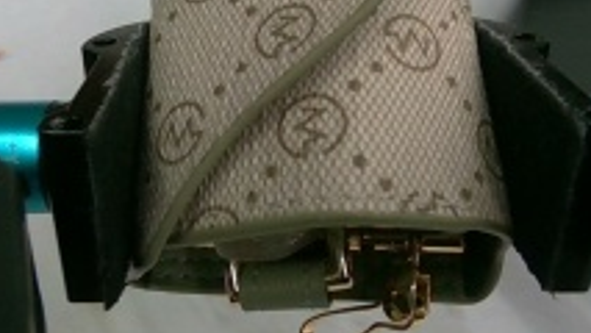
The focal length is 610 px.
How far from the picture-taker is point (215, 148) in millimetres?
83

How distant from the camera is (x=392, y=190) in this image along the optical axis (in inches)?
3.10

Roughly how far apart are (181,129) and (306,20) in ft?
0.078

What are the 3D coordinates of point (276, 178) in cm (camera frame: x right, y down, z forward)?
(-0.3, 0.1, 8.0)

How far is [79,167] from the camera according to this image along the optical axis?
74mm

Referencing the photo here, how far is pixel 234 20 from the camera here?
0.287 feet

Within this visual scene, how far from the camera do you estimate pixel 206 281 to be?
9.8cm

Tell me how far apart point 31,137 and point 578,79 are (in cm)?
18.7

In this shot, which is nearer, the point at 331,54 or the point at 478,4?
the point at 331,54

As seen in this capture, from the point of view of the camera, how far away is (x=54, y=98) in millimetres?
193

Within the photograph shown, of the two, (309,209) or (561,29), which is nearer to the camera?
(309,209)

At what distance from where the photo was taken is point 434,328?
0.171 meters

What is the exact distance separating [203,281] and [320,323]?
0.256 ft

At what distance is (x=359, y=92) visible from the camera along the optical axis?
82 millimetres

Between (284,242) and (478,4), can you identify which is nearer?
(284,242)

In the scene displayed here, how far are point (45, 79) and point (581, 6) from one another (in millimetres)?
194

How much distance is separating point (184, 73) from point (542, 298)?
13.3 centimetres

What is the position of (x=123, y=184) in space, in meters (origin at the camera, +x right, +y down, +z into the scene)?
(-0.025, 0.003, 0.085)

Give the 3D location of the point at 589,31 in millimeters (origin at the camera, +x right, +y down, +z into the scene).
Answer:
(106, -49, 219)

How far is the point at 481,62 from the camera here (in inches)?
3.83

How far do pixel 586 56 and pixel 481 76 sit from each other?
14.2 centimetres
